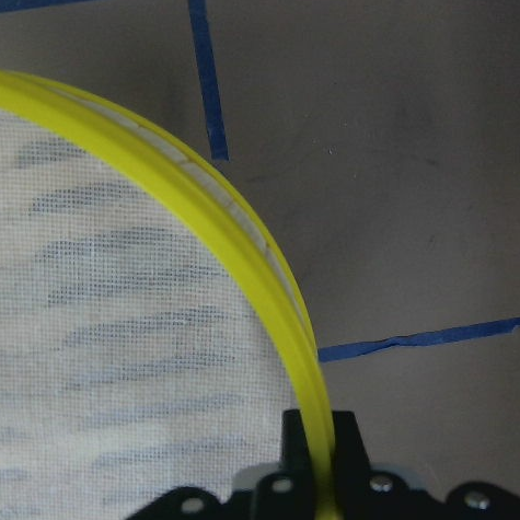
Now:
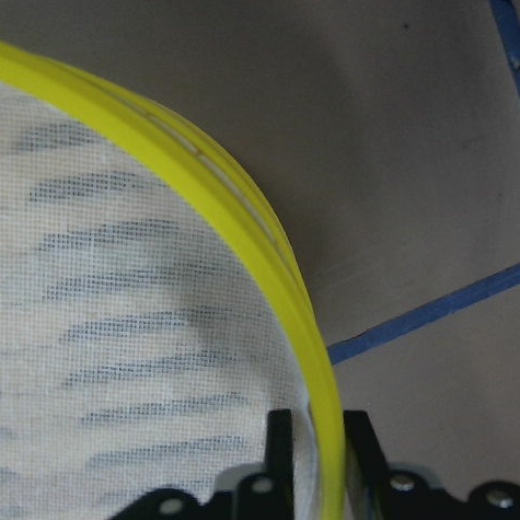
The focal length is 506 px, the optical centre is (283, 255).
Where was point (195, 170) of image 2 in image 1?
moved
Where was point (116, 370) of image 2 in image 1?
moved
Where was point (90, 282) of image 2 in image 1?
moved
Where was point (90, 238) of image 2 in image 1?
moved
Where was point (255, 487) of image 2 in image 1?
on the gripper
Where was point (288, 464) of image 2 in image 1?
on the gripper
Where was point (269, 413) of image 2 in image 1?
moved
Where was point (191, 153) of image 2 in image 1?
moved
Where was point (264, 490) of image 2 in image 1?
on the gripper
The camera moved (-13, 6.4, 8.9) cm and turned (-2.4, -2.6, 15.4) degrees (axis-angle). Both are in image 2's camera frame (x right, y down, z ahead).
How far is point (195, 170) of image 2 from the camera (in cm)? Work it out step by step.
Same point in image 1: it moved, so can't triangulate
Estimated depth: about 10.5 cm
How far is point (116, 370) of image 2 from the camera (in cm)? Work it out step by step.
Same point in image 1: it moved, so can't triangulate
Estimated depth: about 15.5 cm
